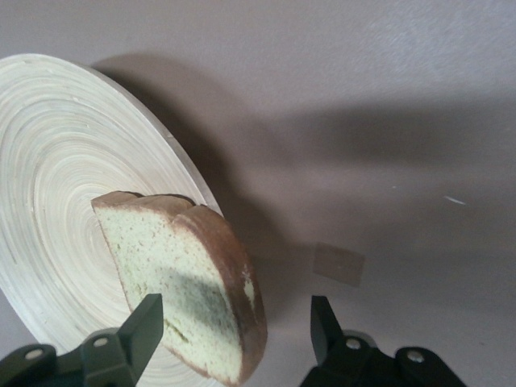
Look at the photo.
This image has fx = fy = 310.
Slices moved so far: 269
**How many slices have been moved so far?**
269 slices

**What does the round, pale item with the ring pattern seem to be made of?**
Wood or bamboo, by its look.

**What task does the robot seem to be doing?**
Probably picking up or placing food.

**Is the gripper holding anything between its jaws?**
No, the jaws are open and empty.

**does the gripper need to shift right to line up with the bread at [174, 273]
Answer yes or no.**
no

